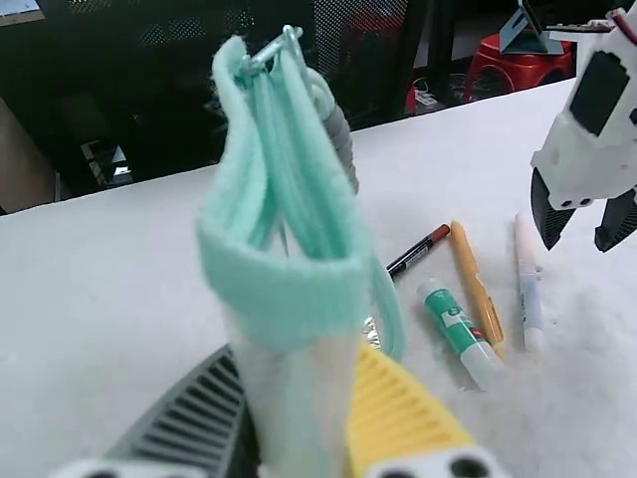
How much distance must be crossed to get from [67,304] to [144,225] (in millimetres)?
95

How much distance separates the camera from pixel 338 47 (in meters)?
0.62

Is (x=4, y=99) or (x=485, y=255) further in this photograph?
(x=4, y=99)

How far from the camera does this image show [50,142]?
4.633 feet

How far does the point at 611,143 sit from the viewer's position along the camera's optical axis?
0.746 feet

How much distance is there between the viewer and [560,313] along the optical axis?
29.8cm

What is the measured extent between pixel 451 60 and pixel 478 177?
6.428 feet

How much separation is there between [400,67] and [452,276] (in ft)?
1.49

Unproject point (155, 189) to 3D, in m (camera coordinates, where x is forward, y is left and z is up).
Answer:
(0.444, 0.160, 0.051)

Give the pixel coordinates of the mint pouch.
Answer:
[284,220]

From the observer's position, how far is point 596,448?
0.23m

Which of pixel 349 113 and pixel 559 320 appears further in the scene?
pixel 349 113

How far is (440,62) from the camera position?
81.85 inches

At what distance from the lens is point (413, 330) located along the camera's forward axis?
0.30 metres

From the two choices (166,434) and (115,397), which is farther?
(115,397)

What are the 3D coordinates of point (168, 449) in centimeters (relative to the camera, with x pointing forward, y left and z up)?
(11.9, 3.9, -5.5)

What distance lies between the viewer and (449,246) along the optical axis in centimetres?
35.3

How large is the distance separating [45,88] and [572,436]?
61.00 inches
